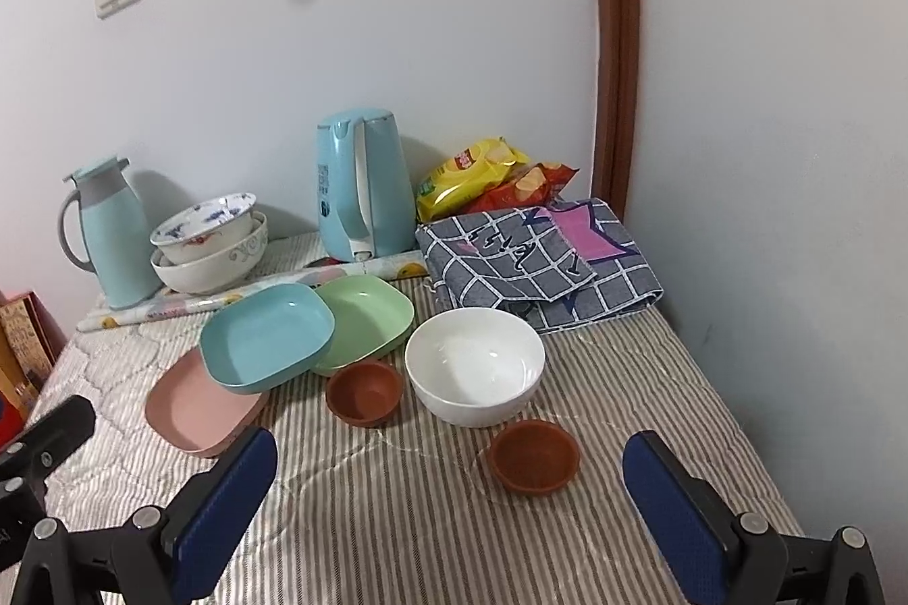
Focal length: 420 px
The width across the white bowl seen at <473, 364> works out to 12.0 centimetres.
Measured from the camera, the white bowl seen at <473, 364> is 40.2 centimetres away.
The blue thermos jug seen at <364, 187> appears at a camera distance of 50.7 centimetres.
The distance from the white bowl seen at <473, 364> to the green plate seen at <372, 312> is 16.1 centimetres.
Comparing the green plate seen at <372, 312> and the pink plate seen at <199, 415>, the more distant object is the green plate.
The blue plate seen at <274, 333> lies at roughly 42.8 centimetres from the camera.
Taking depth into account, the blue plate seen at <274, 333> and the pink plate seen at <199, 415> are 12.6 centimetres apart.
